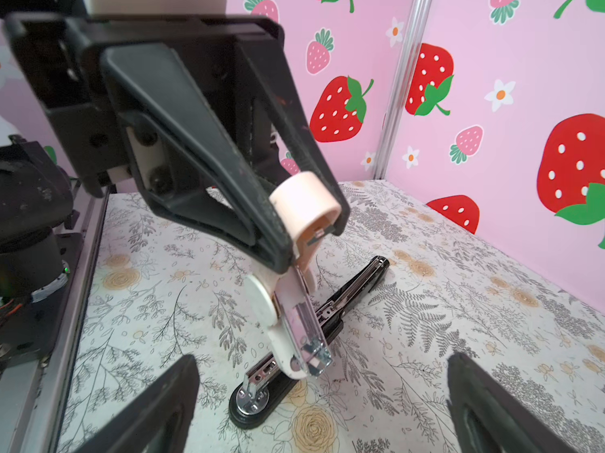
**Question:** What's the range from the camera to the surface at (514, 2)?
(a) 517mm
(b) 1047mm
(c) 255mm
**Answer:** a

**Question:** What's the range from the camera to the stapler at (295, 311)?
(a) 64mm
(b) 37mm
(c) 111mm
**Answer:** c

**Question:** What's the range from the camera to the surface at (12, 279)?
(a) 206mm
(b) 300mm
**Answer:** b

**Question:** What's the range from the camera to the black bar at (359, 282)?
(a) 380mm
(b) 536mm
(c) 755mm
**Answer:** a

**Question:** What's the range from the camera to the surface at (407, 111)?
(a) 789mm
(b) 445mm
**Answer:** a

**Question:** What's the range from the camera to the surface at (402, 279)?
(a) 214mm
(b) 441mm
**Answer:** b

